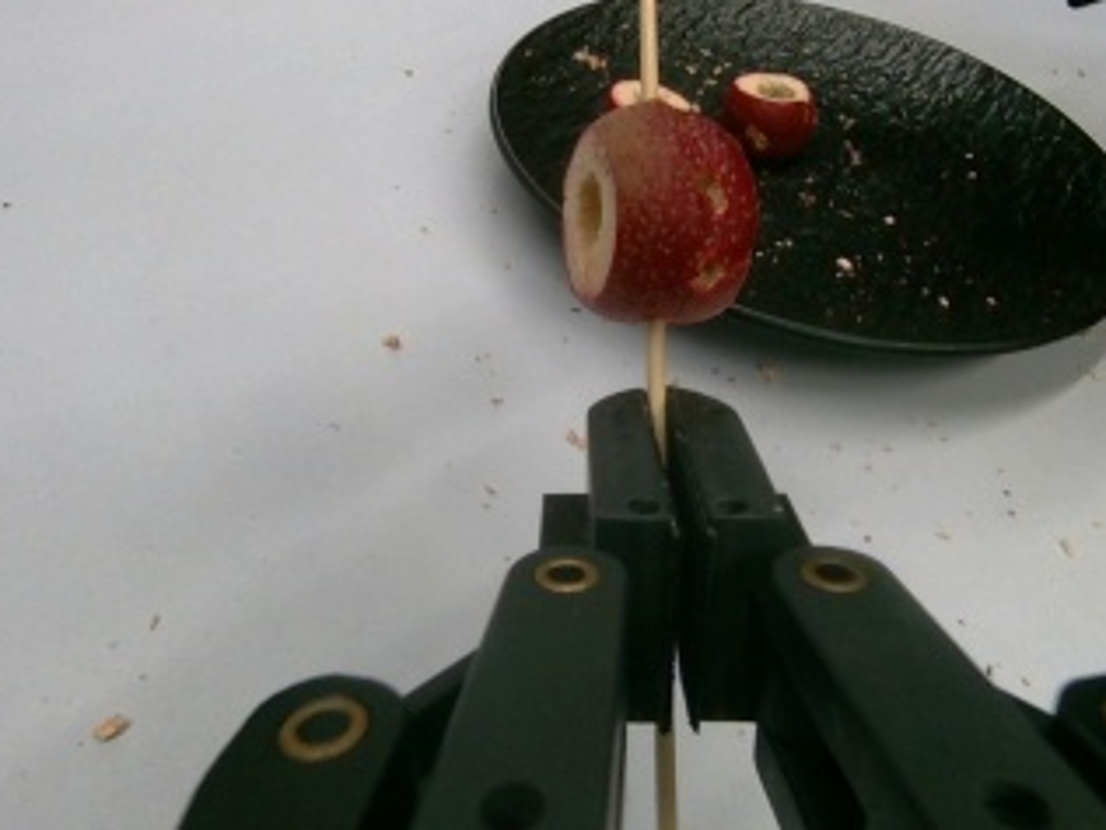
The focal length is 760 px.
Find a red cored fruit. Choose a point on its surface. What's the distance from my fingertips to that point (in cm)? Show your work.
Where the fingertips would meet: pixel (642, 460), depth ≈ 11.4 cm
Red cored fruit: pixel (656, 187), depth ≈ 8.0 cm
Ahead = object depth - fingertip depth = 8.0 - 11.4 = -3.4 cm
Right of the fingertips ≈ -0.1 cm
Down from the fingertips ≈ -3.1 cm
Total distance = sqrt(ahead^2 + right^2 + down^2) = sqrt((-3.4)^2 + (-0.1)^2 + (-3.1)^2) = 4.6 cm
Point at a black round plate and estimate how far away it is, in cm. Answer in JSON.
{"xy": [950, 239], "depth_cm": 23.6}
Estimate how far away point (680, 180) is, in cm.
8.0
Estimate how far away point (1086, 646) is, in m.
0.159
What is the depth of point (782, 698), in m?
0.071
